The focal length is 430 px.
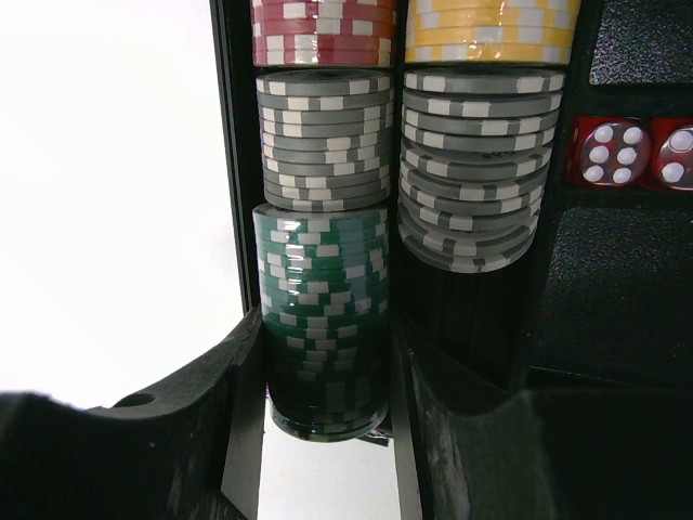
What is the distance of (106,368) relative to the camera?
0.258 m

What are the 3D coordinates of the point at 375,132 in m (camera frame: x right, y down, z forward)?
(0.007, -0.035, 0.115)

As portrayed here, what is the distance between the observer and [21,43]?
0.616 feet

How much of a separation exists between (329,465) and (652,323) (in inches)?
6.53

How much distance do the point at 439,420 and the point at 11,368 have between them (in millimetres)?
340

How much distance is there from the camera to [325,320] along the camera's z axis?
0.391ft

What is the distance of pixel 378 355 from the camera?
5.15 inches

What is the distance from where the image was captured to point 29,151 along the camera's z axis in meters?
0.211

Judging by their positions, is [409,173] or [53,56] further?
[53,56]

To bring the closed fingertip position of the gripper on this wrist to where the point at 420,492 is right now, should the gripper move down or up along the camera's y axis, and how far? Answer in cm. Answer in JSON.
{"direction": "down", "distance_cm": 2.9}

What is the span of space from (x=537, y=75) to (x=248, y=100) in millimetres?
81

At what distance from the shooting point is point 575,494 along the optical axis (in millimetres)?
36

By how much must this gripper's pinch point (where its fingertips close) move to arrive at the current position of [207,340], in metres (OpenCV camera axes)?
(-0.068, 0.021, 0.071)

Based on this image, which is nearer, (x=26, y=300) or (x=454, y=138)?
(x=454, y=138)

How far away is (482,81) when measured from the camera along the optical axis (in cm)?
9.3

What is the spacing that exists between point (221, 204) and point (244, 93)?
6.7 centimetres

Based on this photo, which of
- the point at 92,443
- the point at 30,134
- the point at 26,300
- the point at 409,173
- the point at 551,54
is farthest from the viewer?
the point at 26,300

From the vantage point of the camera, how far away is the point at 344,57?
104mm

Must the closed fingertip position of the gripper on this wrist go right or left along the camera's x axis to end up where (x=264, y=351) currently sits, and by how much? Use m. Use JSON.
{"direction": "left", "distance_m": 0.020}

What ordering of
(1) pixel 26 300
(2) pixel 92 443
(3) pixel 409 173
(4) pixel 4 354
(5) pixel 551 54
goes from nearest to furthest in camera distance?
1. (2) pixel 92 443
2. (5) pixel 551 54
3. (3) pixel 409 173
4. (1) pixel 26 300
5. (4) pixel 4 354

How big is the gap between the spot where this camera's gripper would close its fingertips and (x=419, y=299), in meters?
0.034

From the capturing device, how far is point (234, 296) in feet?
0.664

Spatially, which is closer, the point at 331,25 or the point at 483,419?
the point at 483,419

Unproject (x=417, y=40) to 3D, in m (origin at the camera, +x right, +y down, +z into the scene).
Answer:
(0.016, -0.052, 0.100)

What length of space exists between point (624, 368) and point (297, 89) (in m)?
0.142

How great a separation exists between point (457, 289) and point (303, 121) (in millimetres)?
80

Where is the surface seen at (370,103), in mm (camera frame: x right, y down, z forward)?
(6, -42, 111)
